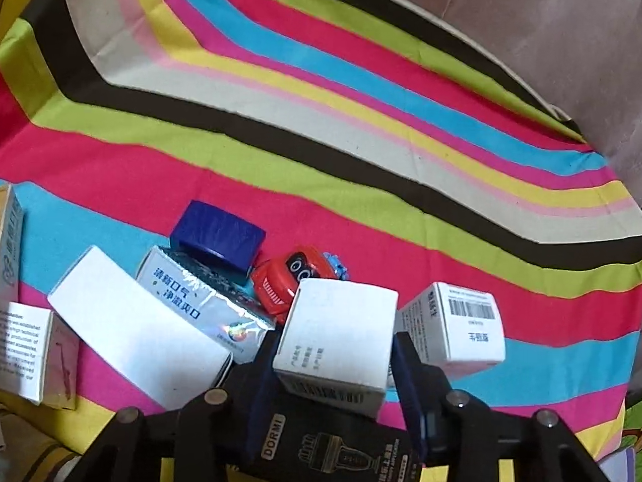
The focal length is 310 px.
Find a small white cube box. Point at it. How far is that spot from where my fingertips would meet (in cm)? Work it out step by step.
Where the fingertips would meet: pixel (341, 342), depth ≈ 12.9 cm
Small white cube box: pixel (339, 342), depth ≈ 10.2 cm
Forward = object depth - fingertip depth = 10.2 - 12.9 = -2.7 cm
Right of the fingertips ≈ -0.1 cm
Down from the fingertips ≈ -0.8 cm
Distance = sqrt(forward^2 + right^2 + down^2) = sqrt((-2.7)^2 + (-0.1)^2 + (-0.8)^2) = 2.8 cm
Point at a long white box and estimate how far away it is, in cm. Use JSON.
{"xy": [142, 337], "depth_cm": 10.1}
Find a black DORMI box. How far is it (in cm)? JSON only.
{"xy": [334, 453], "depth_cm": 10.8}
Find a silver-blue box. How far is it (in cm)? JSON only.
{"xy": [198, 297], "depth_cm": 12.7}
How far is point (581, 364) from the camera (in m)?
0.249
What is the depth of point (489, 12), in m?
0.361
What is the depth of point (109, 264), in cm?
10.8
